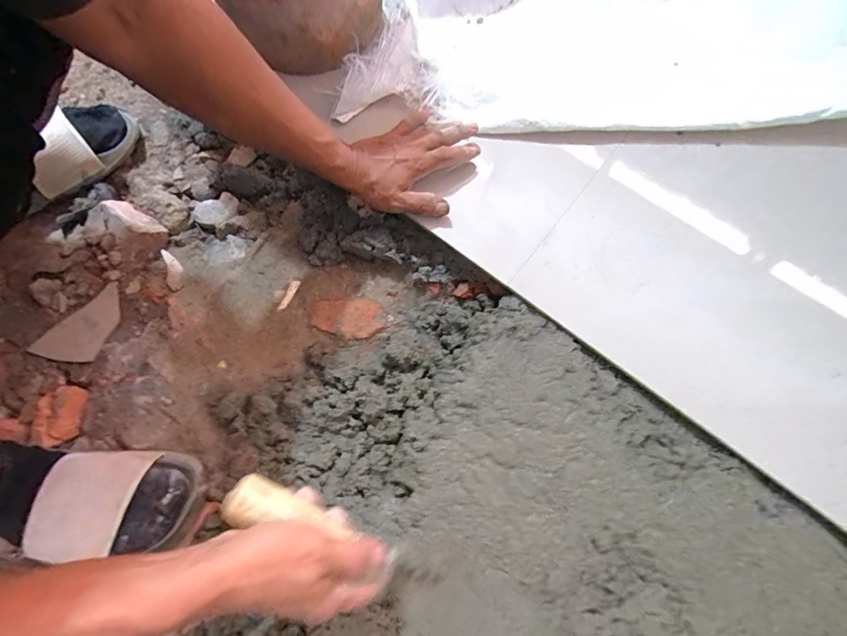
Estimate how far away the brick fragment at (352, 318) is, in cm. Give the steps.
Opposite edges: (310, 319), (385, 319)
Actual size: about 8.9 cm
Size in pixels = 385 - 310 = 75 px
Focal length: about 400 px
Distance from the camera = focal length * actual size / size in pixels = 400 * 8.9 / 75 = 47.5 cm
